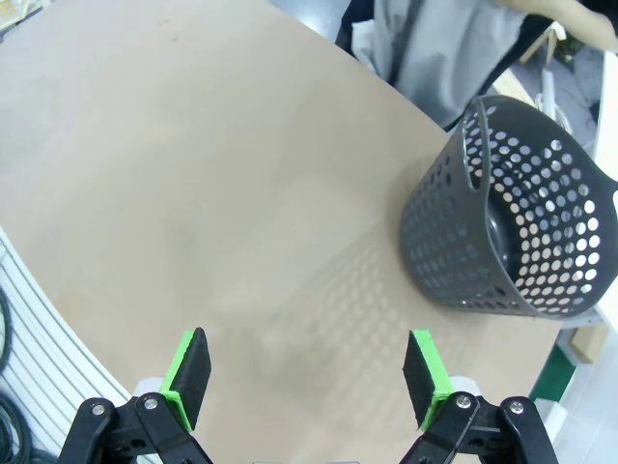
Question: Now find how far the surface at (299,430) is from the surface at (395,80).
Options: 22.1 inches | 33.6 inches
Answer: 22.1 inches

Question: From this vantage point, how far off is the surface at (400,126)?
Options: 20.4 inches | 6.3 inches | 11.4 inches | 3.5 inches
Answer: 20.4 inches

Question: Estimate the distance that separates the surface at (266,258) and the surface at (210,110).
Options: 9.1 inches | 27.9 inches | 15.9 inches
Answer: 9.1 inches

